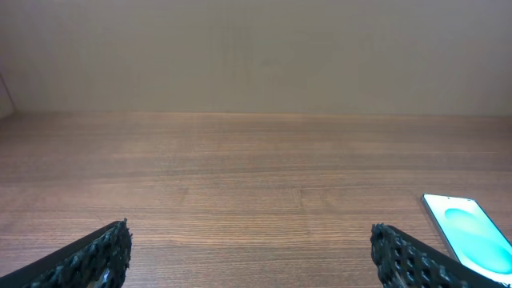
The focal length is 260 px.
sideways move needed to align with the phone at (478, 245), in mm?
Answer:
Right by 258 millimeters.
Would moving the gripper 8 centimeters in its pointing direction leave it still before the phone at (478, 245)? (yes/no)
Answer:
Yes.
